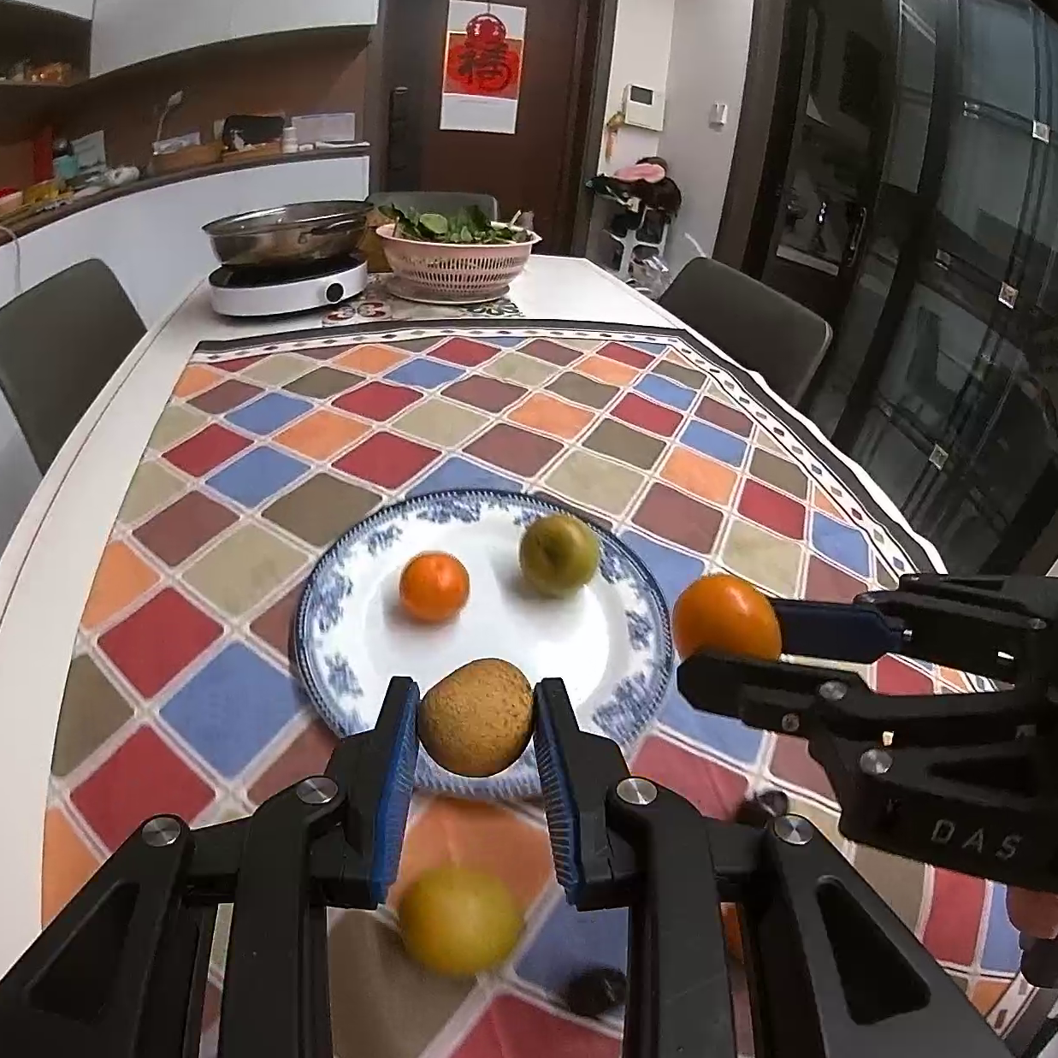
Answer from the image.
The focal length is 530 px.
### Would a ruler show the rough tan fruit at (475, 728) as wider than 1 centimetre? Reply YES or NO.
YES

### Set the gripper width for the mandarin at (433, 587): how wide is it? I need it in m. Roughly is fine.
0.04 metres

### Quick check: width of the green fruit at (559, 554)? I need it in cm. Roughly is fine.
5 centimetres

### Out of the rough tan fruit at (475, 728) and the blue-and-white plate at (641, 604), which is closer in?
the rough tan fruit

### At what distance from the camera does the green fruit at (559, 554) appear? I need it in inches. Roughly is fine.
12 inches

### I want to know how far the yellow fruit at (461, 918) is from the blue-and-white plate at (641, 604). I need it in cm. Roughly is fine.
21 centimetres

